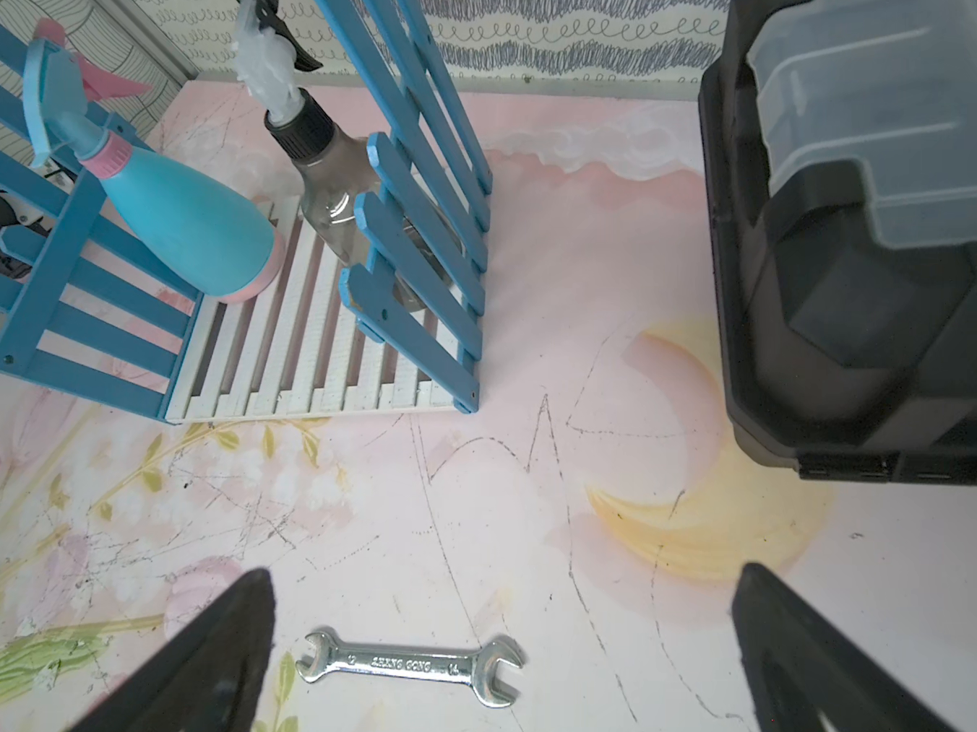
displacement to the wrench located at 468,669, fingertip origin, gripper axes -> 19 millimeters to the left, then 216 millimeters down, then 109 millimeters forward.
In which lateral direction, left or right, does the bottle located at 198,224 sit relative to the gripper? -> Left.
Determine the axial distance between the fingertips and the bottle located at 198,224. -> 309 millimeters.
